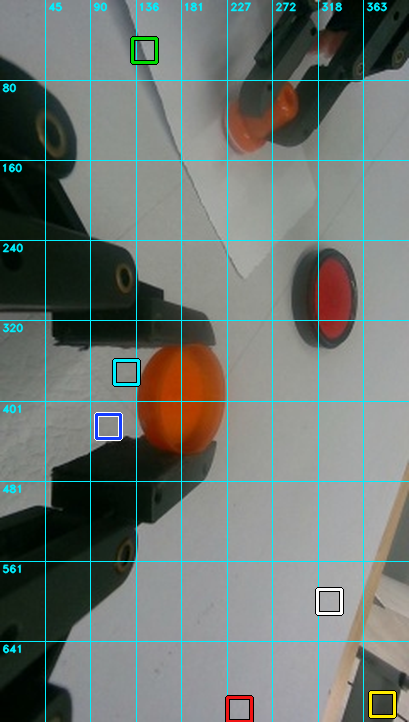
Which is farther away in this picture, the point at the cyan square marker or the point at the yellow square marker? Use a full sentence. Depth comparison of the point at the cyan square marker and the point at the yellow square marker: the farther is the point at the yellow square marker.
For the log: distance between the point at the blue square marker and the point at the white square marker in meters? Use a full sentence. From the point at the blue square marker to the point at the white square marker it is 0.270 m.
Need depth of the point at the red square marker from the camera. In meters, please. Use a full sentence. The image puts the point at the red square marker at a depth of 0.228 m.
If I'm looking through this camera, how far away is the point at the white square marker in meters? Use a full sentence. In camera coordinates, the point at the white square marker has a depth of 0.305 m.
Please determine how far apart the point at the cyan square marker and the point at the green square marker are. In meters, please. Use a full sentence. From the point at the cyan square marker to the point at the green square marker it is 0.138 m.
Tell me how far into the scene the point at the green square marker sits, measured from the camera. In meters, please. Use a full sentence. Relative to the camera, the point at the green square marker sits at a depth of 0.157 m.
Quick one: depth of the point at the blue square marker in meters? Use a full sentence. The distance between the lens and the point at the blue square marker is 0.155 m.
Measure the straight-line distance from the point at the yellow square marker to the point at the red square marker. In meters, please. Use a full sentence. The distance from the point at the yellow square marker to the point at the red square marker is 1.512 m.
